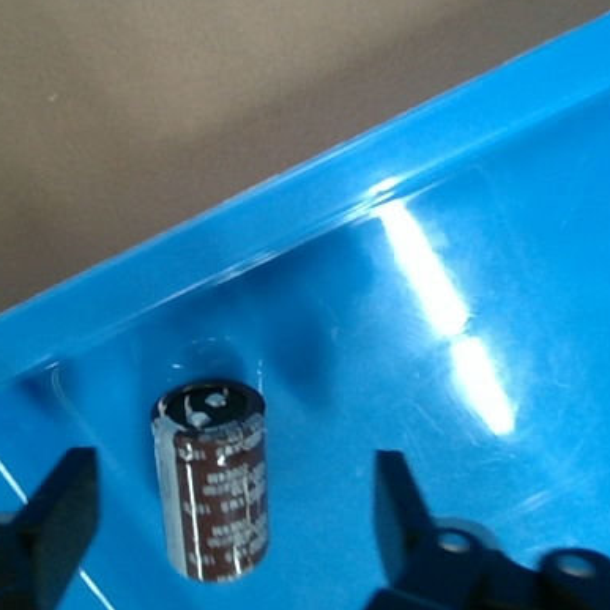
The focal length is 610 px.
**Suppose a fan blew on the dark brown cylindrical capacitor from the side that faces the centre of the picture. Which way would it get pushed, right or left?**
Left.

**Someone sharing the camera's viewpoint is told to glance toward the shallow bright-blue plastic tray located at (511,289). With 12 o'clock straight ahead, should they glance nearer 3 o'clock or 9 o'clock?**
3 o'clock.

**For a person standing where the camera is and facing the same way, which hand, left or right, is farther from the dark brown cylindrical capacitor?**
Right.

